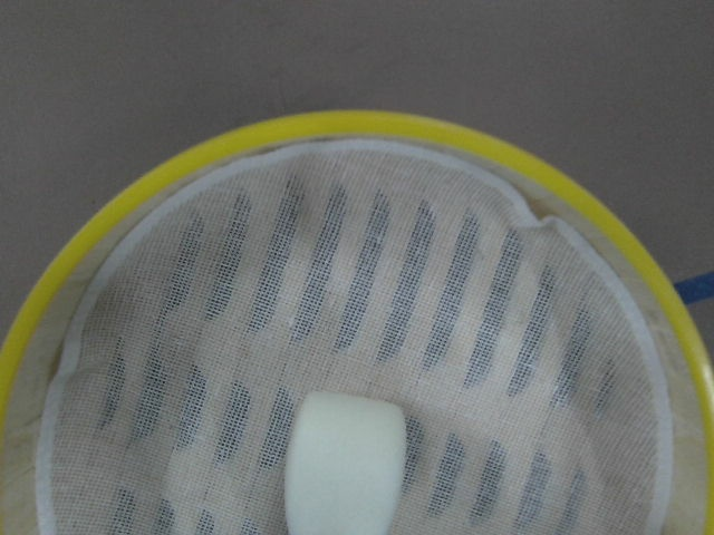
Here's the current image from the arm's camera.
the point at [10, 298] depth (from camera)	208 mm
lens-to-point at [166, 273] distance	169 mm
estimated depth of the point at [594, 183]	204 mm
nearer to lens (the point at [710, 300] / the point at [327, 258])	The point at [327, 258]
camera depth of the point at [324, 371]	182 mm
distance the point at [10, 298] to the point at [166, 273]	88 mm
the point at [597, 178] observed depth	203 mm
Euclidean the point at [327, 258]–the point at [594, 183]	111 mm
